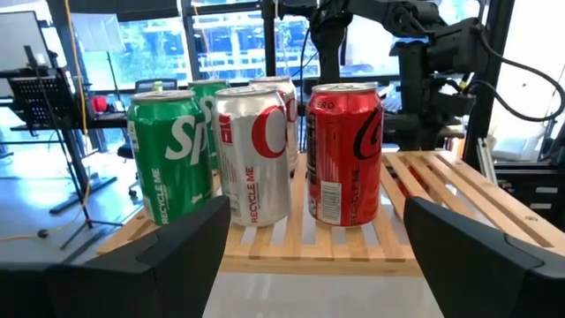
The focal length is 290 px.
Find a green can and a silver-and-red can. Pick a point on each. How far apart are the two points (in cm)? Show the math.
Green can: pixel (168, 131), depth ~ 23.1 cm
Silver-and-red can: pixel (248, 110), depth ~ 22.5 cm
Gap in the image plane ~ 6.8 cm
Depth gap = 23.1 - 22.5 = 0.6 cm
Straight-line distance = sqrt(gap in the image plane**2 + depth gap**2) = sqrt(6.8**2 + 0.6**2) = 6.8 cm
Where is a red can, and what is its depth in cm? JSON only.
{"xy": [344, 110], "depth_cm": 21.6}
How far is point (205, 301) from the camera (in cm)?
8.4
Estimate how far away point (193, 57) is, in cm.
338.2
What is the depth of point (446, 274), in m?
0.082
